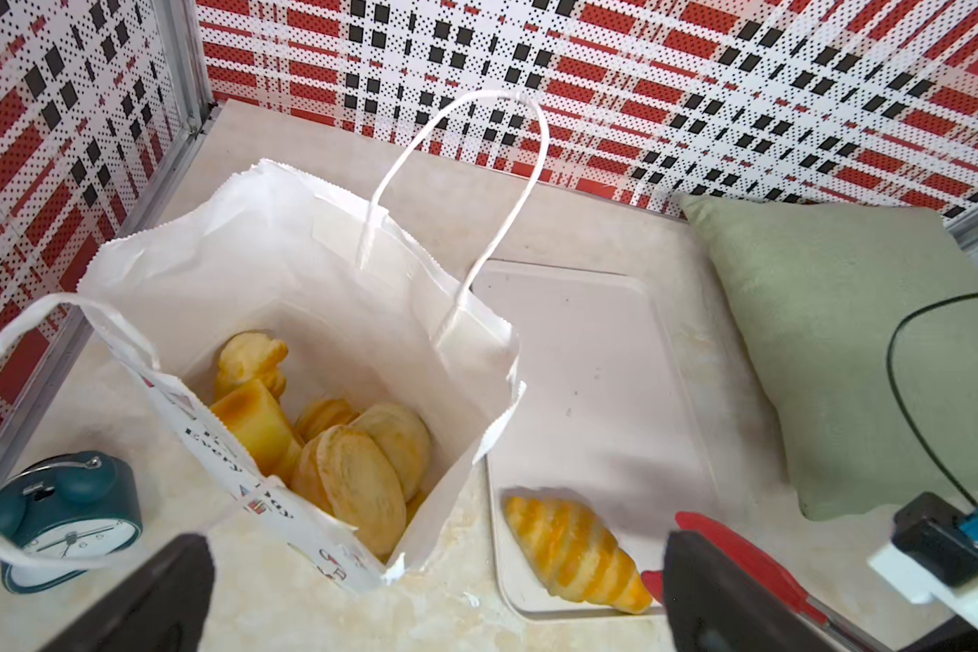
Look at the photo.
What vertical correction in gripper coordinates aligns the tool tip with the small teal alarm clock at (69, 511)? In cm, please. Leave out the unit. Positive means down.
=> 19.2
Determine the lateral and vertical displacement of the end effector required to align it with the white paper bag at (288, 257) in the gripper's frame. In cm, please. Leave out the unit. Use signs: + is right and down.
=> [-10.8, 5.2]
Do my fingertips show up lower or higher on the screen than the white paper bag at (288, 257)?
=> Lower.
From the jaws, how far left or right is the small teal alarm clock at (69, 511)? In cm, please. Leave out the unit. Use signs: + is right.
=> -25.6
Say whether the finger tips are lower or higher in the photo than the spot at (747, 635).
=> Higher.
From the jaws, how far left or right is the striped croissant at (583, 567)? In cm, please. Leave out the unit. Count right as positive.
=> 13.3
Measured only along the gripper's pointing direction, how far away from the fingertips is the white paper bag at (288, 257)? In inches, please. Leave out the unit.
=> 10.4
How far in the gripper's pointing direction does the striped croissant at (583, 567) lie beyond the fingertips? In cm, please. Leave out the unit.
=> 20.7
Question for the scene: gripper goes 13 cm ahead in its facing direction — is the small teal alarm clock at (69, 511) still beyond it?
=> Yes.
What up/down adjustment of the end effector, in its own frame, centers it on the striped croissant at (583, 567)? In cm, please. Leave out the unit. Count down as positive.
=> 30.7
